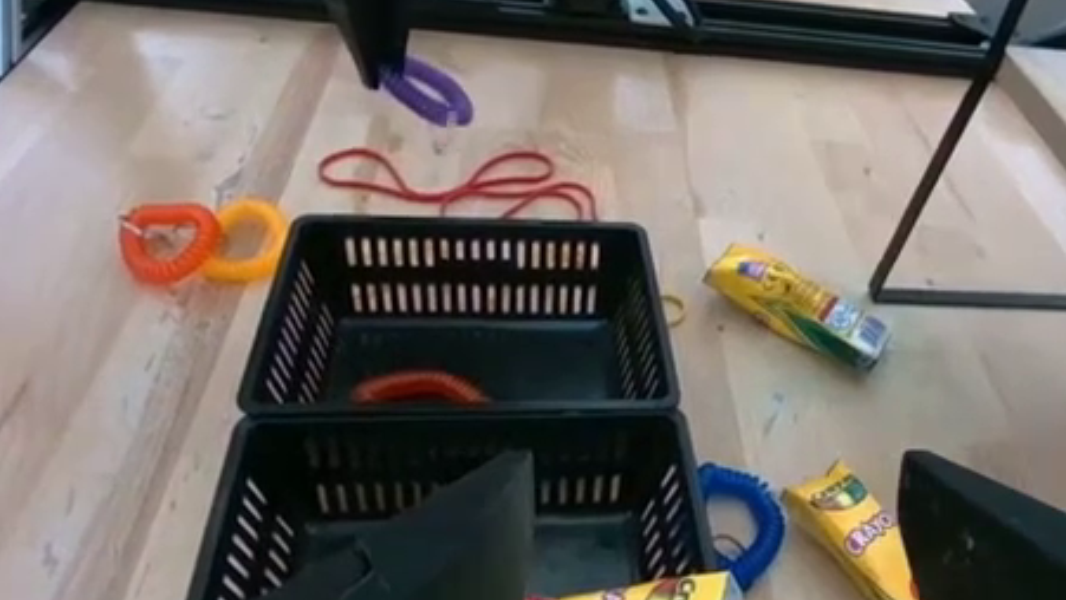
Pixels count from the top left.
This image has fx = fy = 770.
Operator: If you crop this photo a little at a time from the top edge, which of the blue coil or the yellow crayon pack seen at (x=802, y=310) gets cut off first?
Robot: the yellow crayon pack
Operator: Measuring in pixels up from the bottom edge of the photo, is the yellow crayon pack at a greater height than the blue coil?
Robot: yes
